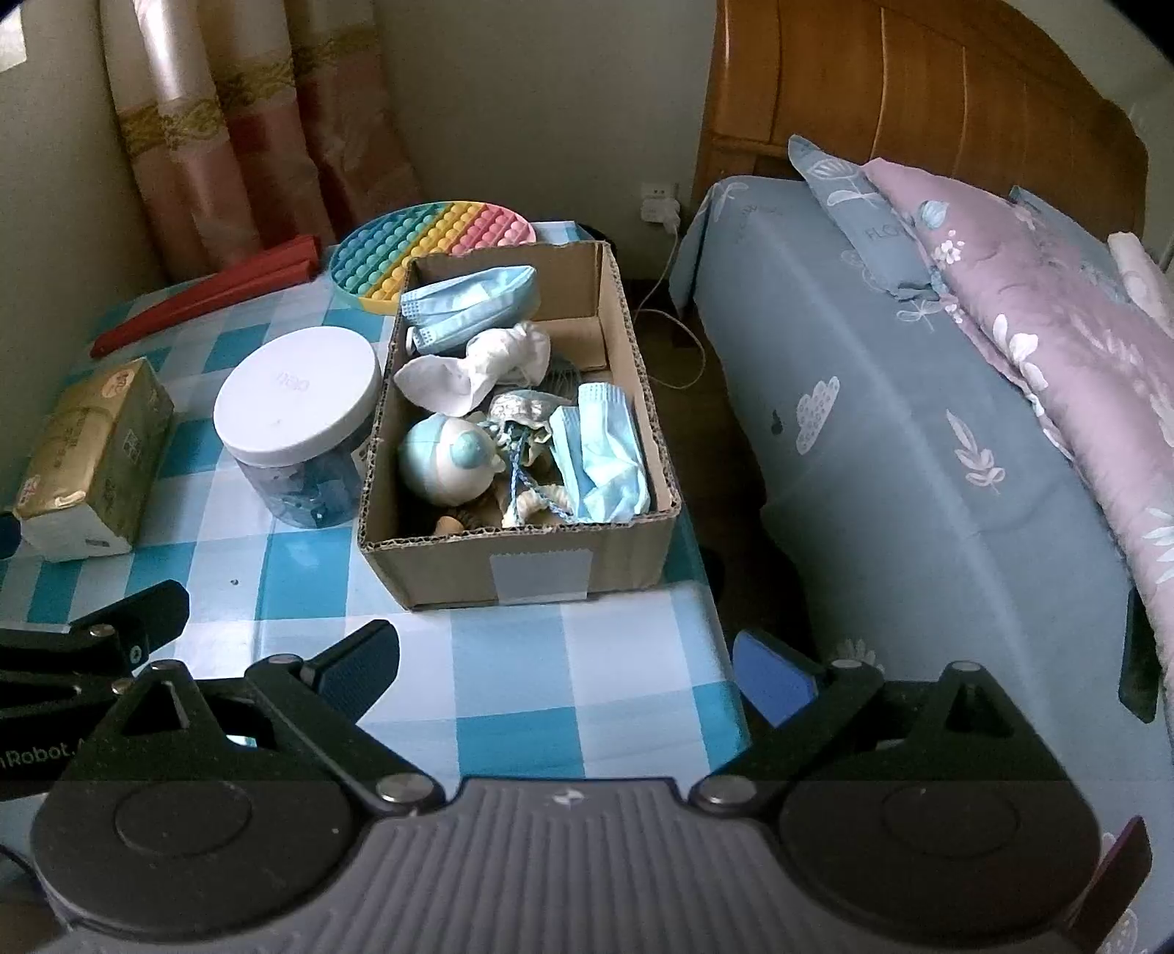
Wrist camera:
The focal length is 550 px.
> Would you say the round plush toy is narrower than 9cm? (yes/no)
Yes
> I need the image direction: is the cardboard box at pixel (513, 566) up or down from the white crumpled cloth at pixel (476, 364) in this shot?
Down
> If the white crumpled cloth at pixel (476, 364) had to go to where the round plush toy at pixel (443, 459) is, what would the move be in the camera's left/right, up/down and forward/back directions?
Left: 0.9cm, down: 5.5cm, back: 3.5cm
